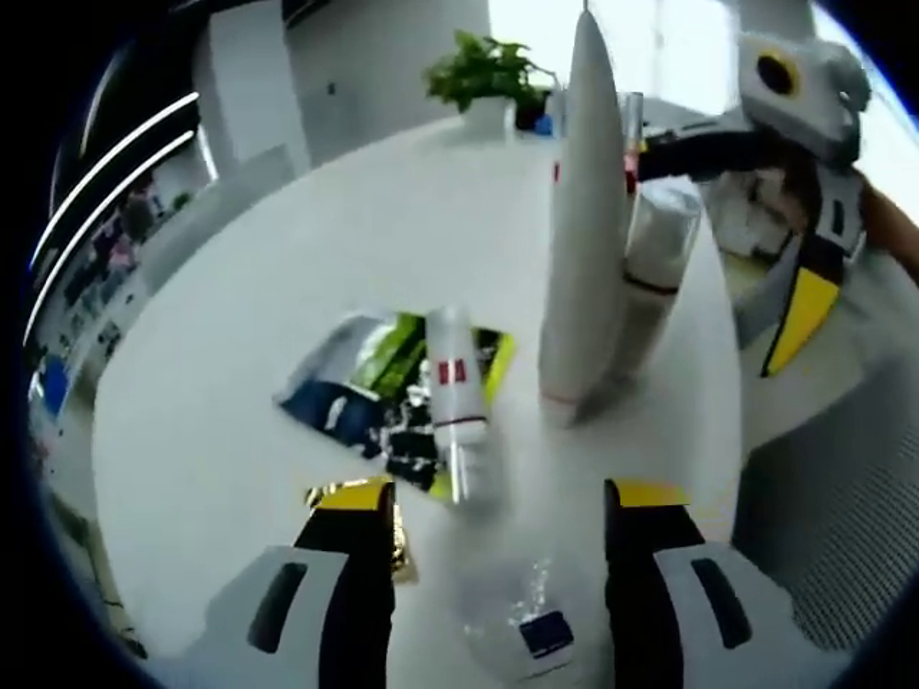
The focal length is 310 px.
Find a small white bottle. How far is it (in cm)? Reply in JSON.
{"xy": [457, 394], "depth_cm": 15.5}
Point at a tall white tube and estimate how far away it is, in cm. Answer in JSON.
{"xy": [592, 207], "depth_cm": 6.7}
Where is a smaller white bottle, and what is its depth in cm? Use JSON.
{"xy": [668, 211], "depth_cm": 9.9}
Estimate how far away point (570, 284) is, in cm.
9.0
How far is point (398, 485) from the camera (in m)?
0.153
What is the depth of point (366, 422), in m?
0.177
